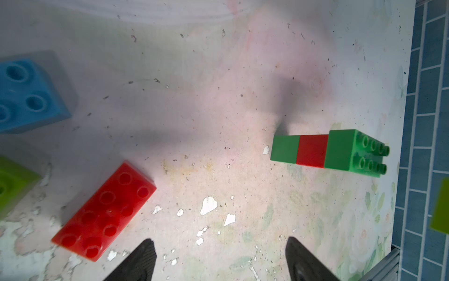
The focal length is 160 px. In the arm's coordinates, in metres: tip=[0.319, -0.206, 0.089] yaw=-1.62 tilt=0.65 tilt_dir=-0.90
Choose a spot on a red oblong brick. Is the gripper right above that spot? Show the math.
Red oblong brick: pixel (104, 212)
Spot straight below the gripper: (183, 199)
Offset right in the image ~ -0.062 m
Offset up in the image ~ 0.008 m (as if seen from straight overhead; perspective puts the point's pixel below the landing spot)
Image right, in the arm's axes = (cos(yaw), sin(yaw)) = (cos(-1.62), sin(-1.62)) = (-0.049, -0.999)
Image up, in the arm's axes = (-sin(yaw), cos(yaw)) = (0.999, -0.049)
Move = offset right * image right + offset up * image up = -0.062 * (-0.049, -0.999) + 0.008 * (0.999, -0.049) = (0.011, 0.062) m
Goal = tip + move = (0.319, -0.206) + (0.011, 0.062) = (0.330, -0.144) m
Length of the move = sqrt(0.011**2 + 0.062**2) = 0.063 m
Lined up (within 0.02 m)? 0.063 >= 0.02, so no
